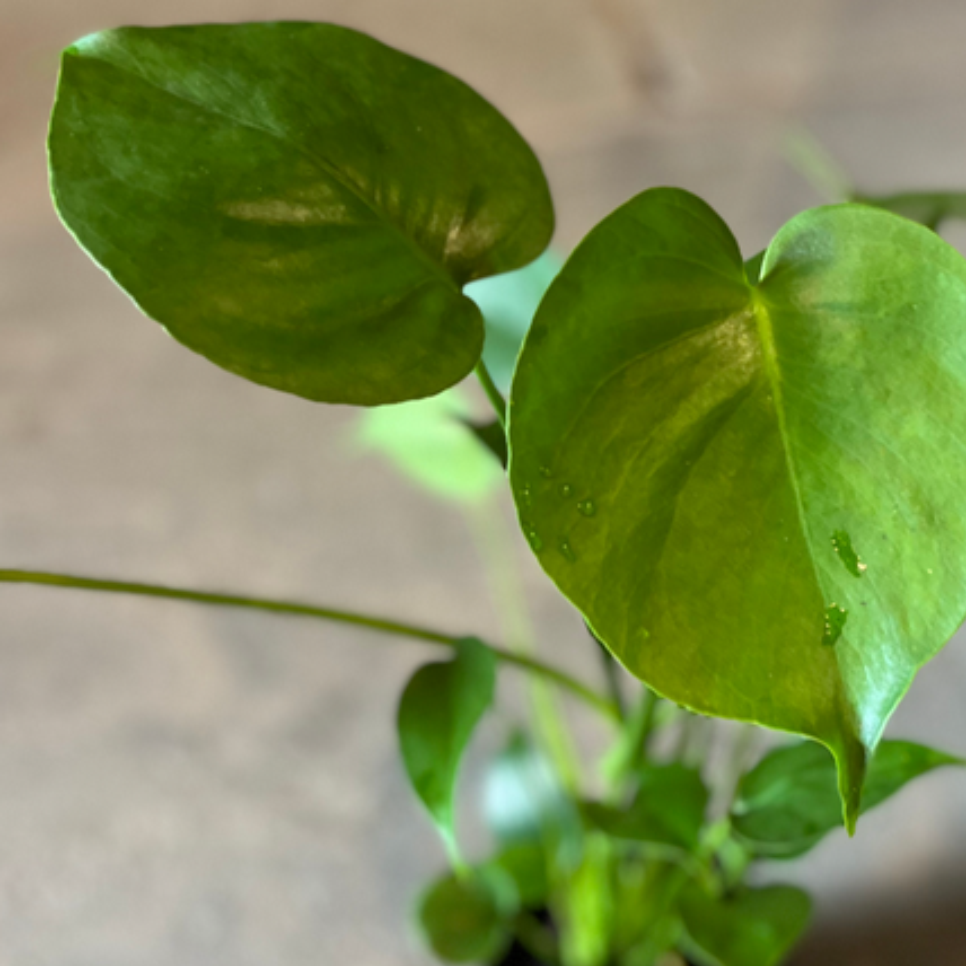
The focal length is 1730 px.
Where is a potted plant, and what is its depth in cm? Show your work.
Pixel: (624, 475)
Endpoints: (290, 23), (804, 926)
Size in the image = √((804 − 290)² + (926 − 23)²) = 1039 px
Real size ≈ 23.2 cm
Distance = focal length × real size / size in the image = 1730 × 23.2 / 1039 = 38.6 cm
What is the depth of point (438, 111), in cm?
41.4
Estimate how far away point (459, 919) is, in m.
0.646
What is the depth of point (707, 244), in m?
0.389
